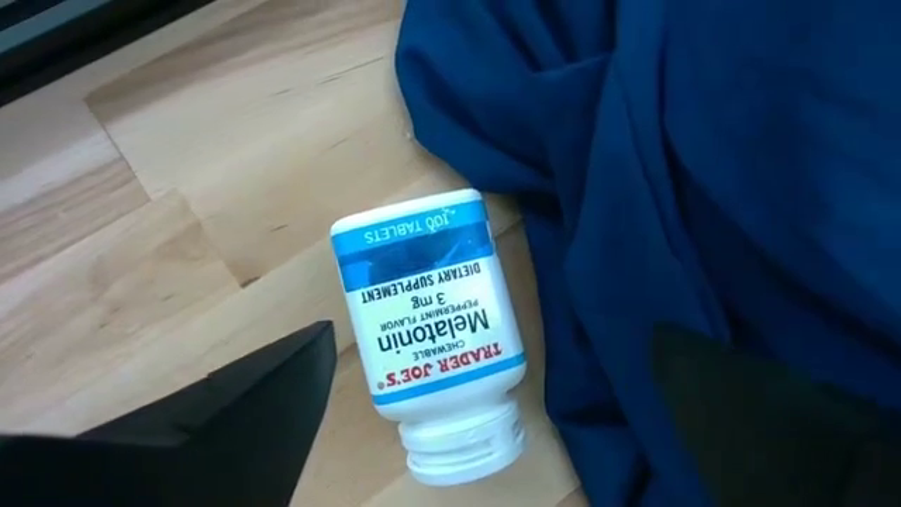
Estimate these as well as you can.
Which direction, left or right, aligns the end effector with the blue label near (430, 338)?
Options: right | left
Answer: left
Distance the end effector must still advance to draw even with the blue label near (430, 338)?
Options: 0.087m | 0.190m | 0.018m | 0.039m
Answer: 0.018m
